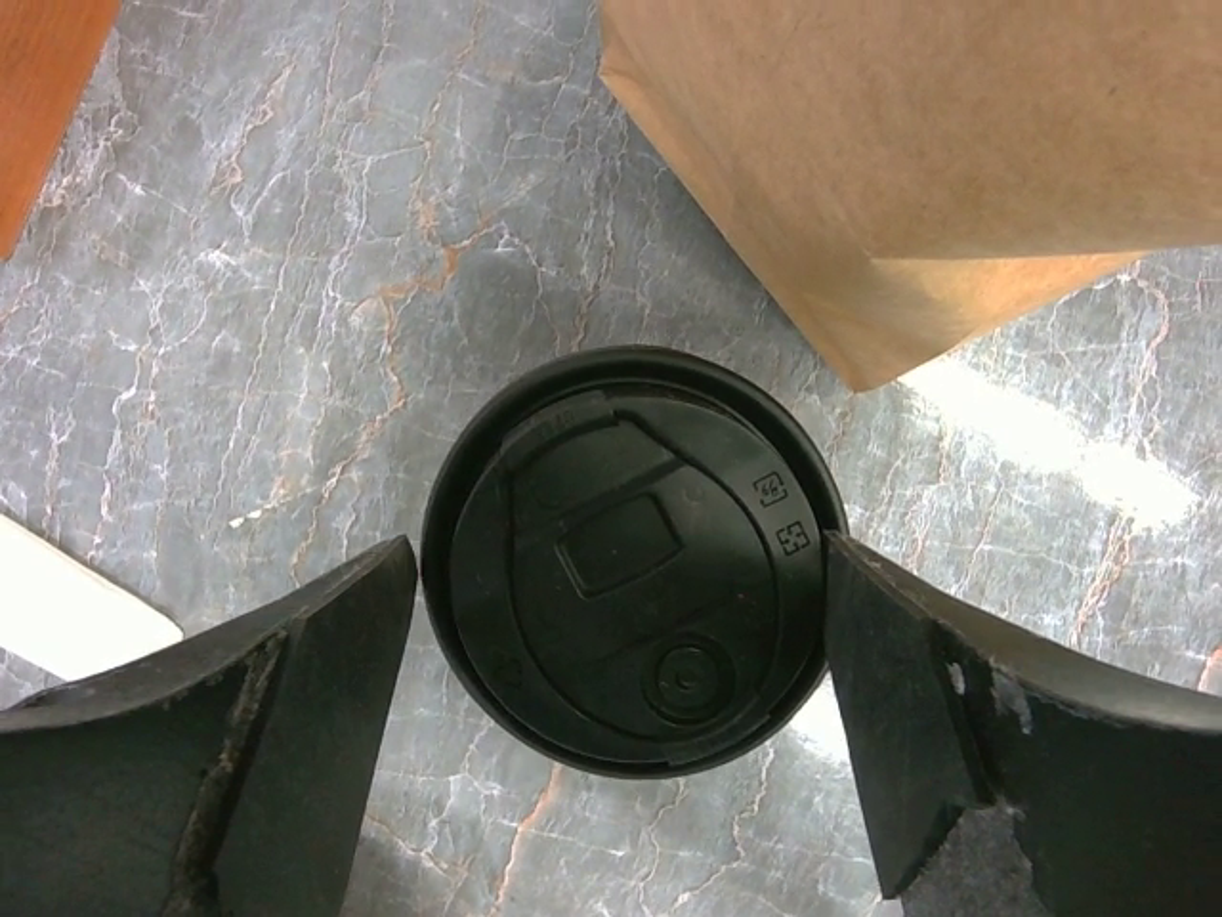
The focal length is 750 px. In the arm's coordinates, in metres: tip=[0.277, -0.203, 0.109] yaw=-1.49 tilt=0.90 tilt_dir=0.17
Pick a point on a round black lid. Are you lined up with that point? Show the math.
Round black lid: pixel (631, 511)
Spot straight below the gripper: (613, 554)
Offset right in the picture ~ 0.005 m
Offset up in the picture ~ 0.009 m
Picture right, in the arm's axes = (cos(yaw), sin(yaw)) = (cos(-1.49), sin(-1.49)) = (0.081, -0.997)
Picture up, in the arm's axes = (-sin(yaw), cos(yaw)) = (0.997, 0.081)
Move = offset right * picture right + offset up * picture up = 0.005 * (0.081, -0.997) + 0.009 * (0.997, 0.081) = (0.009, -0.004) m
New position = tip + move = (0.277, -0.203) + (0.009, -0.004) = (0.286, -0.207) m
Distance to move = sqrt(0.009**2 + (-0.004)**2) = 0.010 m
Lined up (within 0.02 m)? 0.010 < 0.02, so yes
